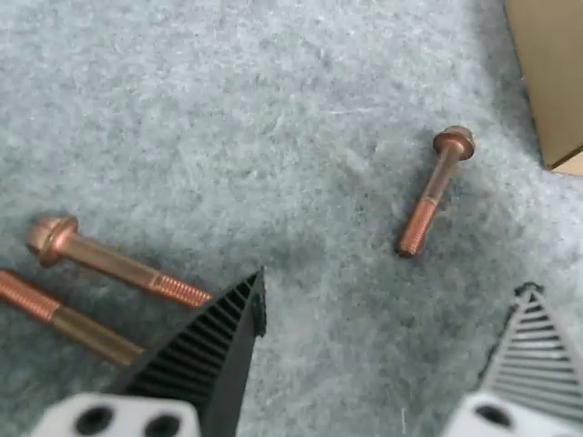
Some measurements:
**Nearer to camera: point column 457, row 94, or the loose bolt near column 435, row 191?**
The loose bolt near column 435, row 191

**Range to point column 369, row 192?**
20.0cm

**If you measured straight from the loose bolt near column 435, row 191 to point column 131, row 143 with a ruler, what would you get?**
14.2cm

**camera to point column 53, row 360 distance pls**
14.4cm

